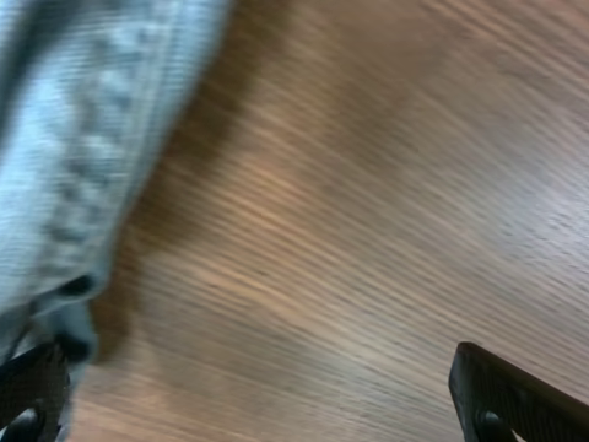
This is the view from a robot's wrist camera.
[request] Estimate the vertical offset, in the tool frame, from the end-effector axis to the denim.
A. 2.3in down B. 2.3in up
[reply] B.
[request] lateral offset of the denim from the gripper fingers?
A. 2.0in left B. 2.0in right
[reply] A.
